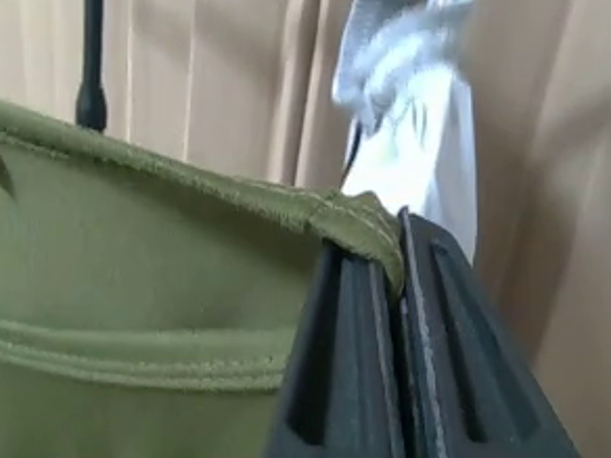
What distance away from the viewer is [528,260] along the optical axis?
0.696 metres

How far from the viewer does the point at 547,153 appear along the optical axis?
65.3 centimetres

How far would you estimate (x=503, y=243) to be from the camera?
28.19 inches

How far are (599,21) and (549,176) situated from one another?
147mm

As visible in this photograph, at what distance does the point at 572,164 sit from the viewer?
0.643m

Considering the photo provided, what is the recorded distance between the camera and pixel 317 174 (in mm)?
795

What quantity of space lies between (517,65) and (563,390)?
0.346m

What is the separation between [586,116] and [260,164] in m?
0.403

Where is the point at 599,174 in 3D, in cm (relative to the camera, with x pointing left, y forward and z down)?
(-27.9, 63.1, -5.0)

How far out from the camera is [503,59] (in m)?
0.648

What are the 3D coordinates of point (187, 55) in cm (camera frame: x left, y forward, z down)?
(13.7, 82.7, -20.4)

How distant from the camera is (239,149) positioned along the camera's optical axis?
86.6 centimetres

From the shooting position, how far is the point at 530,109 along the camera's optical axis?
65.0 cm

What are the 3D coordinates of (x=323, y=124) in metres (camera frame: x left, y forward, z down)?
(-0.023, 0.763, -0.114)

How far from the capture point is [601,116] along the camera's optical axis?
0.616m
